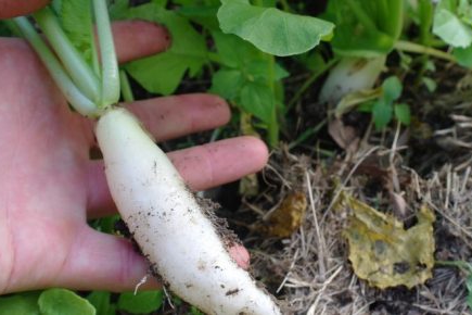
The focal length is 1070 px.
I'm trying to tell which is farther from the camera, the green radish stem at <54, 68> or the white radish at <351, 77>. The white radish is the more distant one.
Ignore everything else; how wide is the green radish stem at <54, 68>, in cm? About 0.7 cm, judging by the image.
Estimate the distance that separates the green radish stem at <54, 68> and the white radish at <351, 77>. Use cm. That's roughly 17.6 cm.
